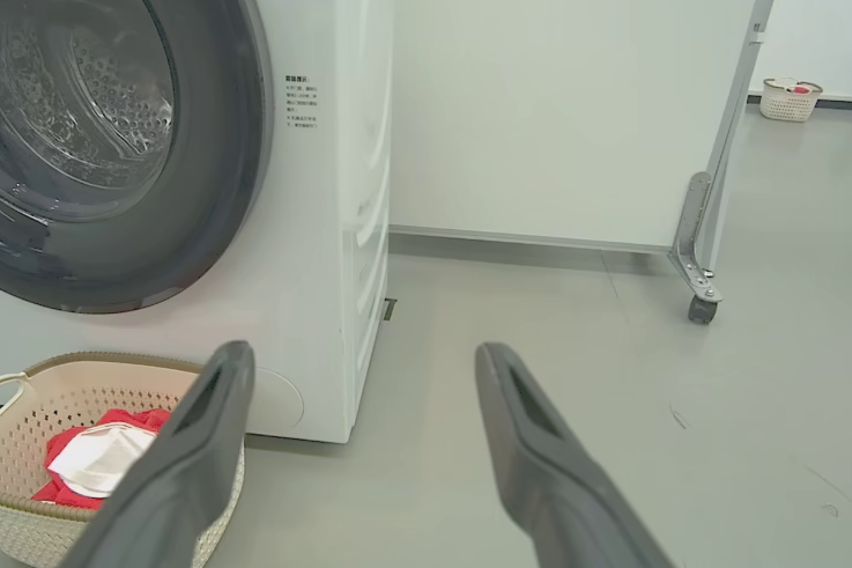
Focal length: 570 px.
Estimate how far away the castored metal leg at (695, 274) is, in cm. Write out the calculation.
Physical span ≈ 24.8 cm
Edges: (688, 187), (700, 323)
Span in the image = sqrt((700 - 688)^2 + (323 - 187)^2) = 137 px
Depth = focal length * physical span / span in the image = 570 * 24.8 / 137 = 103.2 cm
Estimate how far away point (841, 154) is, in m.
1.888
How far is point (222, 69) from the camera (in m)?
0.451
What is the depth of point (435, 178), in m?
1.102
